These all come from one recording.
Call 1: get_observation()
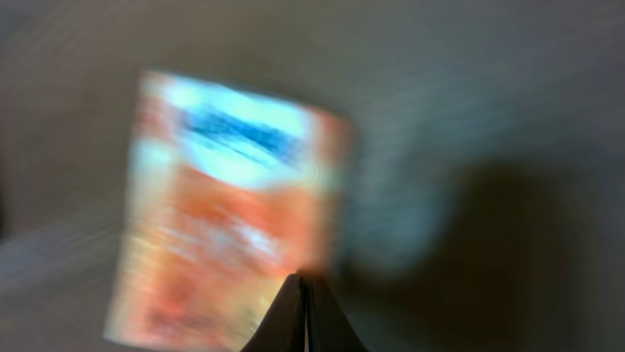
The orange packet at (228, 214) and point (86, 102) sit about 106 mm from each other.
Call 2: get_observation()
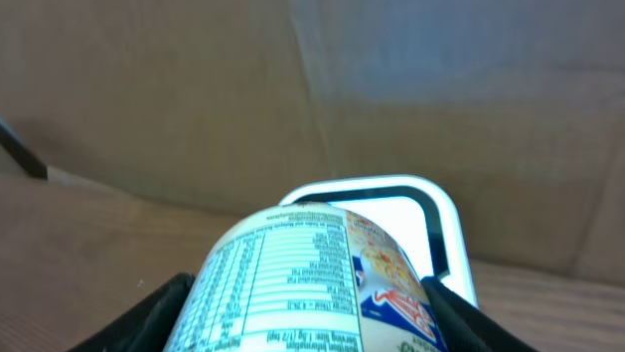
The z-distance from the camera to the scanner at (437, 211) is 138 mm.
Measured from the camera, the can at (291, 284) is 65 mm away.
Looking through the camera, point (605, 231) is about 169 mm away.
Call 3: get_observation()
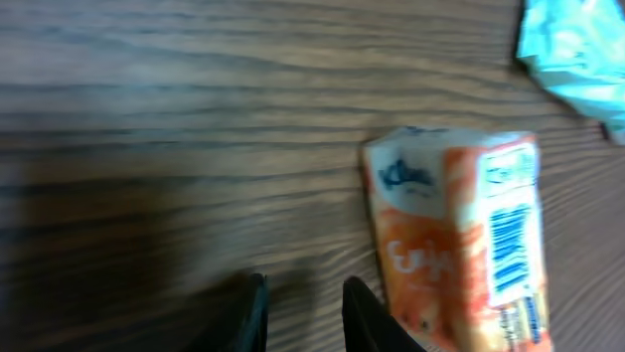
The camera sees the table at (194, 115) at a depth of 91 mm.
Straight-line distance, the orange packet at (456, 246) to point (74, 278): 101 mm.
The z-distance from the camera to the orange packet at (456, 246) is 94 mm.
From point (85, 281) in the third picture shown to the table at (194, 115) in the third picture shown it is 50 mm.
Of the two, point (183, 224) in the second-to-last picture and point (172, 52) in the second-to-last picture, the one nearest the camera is point (172, 52) in the second-to-last picture.
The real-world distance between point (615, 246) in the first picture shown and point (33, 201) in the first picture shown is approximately 253 mm.
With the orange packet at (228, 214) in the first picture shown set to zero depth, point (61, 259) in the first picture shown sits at 38 mm.
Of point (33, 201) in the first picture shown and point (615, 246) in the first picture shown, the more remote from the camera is point (33, 201) in the first picture shown.
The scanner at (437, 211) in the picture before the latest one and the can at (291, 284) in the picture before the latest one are 93 mm apart.
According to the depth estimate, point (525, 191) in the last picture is 95 mm from the camera.
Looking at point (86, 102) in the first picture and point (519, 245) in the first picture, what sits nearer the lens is point (519, 245) in the first picture.
